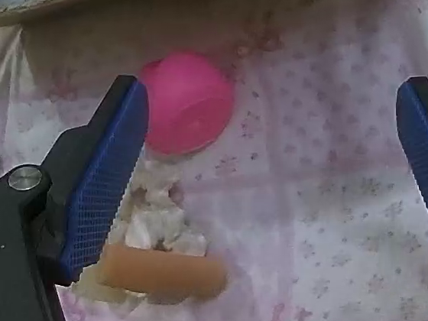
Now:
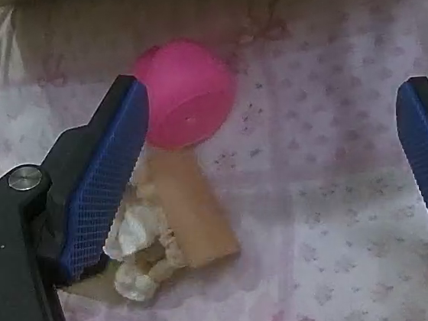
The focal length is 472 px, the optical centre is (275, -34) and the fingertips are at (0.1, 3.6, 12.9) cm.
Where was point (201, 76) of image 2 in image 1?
[201, 86]
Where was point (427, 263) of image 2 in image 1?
[416, 256]
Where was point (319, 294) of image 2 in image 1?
[317, 287]
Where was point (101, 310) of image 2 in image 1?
[106, 310]
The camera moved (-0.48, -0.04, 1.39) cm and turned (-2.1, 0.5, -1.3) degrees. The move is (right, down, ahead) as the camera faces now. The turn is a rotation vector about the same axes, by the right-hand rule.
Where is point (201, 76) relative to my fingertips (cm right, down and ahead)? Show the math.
In image 1: (201, 86)
Lens distortion: too large to triangulate
Depth by eye ~ 16.7 cm
Right of the camera = (x - centre x) * depth / focal length = (201 - 275) * 16.7 / 472 = -2.6 cm
Down from the camera = (y - centre y) * depth / focal length = (76 - (-34)) * 16.7 / 472 = 3.9 cm
Offset = (right, down, depth) - fingertips = (-2.6, 3.9, 16.7) - (0.1, 3.6, 12.9) = (-2.7, 0.3, 3.8) cm
Would the fingertips close on that exact spot? no
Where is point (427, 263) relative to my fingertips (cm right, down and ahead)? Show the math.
In image 1: (416, 256)
Lens distortion: too large to triangulate
Depth by eye ~ 12.6 cm
Right of the camera ~ 5.0 cm
Down from the camera ~ 9.7 cm
Offset = (right, down, depth) - fingertips = (5.0, 9.7, 12.6) - (0.1, 3.6, 12.9) = (4.9, 6.1, -0.3) cm
Would the fingertips close on that exact spot? no
